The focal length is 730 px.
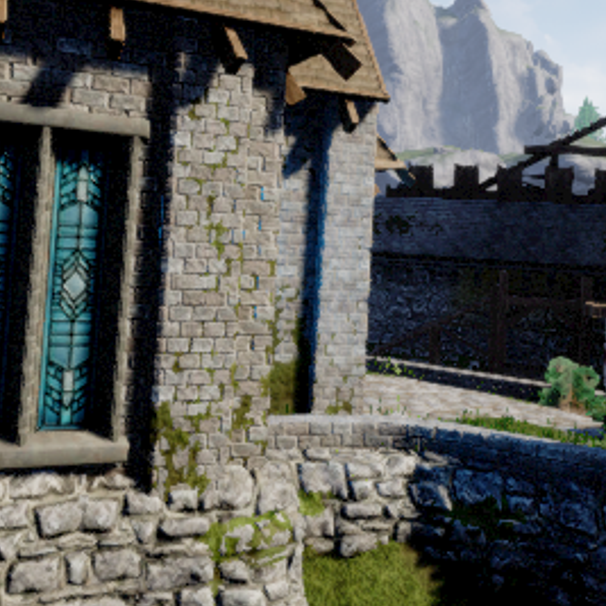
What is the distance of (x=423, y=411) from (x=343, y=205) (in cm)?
508

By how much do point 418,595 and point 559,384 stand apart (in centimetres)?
907

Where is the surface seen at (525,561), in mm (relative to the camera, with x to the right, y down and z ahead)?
(2976, 3420, 10758)

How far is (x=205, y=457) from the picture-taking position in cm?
889

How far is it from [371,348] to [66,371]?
2697 centimetres

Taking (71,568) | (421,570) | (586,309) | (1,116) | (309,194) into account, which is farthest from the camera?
(586,309)

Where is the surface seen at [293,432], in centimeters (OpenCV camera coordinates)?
(-18, 184, 1119)

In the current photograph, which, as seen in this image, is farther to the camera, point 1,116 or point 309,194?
point 309,194

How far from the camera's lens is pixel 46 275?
8099 mm

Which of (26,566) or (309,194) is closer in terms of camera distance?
(26,566)

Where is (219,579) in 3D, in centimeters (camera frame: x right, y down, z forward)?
(-101, 313, 891)

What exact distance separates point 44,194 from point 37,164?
1.12 feet

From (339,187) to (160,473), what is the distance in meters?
6.09

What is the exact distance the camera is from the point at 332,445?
11444 mm

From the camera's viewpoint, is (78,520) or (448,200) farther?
(448,200)

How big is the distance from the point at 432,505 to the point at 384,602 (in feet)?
4.77

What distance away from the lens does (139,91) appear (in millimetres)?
8220

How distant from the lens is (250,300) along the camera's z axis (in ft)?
30.0

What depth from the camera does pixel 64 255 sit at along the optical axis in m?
8.22

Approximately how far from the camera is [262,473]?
9.41 metres

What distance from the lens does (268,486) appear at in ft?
30.6

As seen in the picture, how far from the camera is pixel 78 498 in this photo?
27.2 feet

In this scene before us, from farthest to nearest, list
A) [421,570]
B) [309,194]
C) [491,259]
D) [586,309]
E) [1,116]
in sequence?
[491,259]
[586,309]
[309,194]
[421,570]
[1,116]
